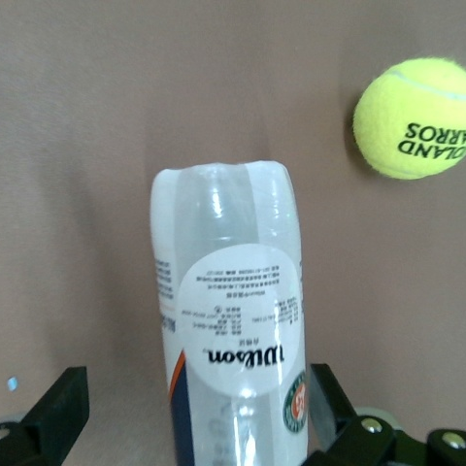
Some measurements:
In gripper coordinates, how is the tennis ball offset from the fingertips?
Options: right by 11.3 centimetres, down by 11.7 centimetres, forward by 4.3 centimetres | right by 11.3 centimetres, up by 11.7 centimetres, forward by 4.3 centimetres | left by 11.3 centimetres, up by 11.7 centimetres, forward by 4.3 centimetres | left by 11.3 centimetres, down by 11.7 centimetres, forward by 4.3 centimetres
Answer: right by 11.3 centimetres, up by 11.7 centimetres, forward by 4.3 centimetres
